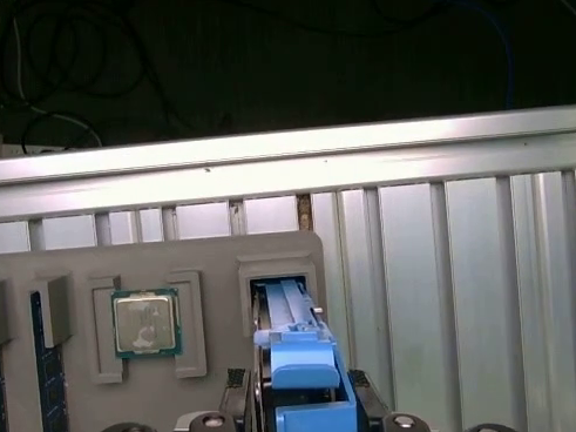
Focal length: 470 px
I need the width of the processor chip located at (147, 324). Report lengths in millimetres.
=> 35 millimetres.
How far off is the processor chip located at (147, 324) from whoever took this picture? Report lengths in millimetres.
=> 255 millimetres.
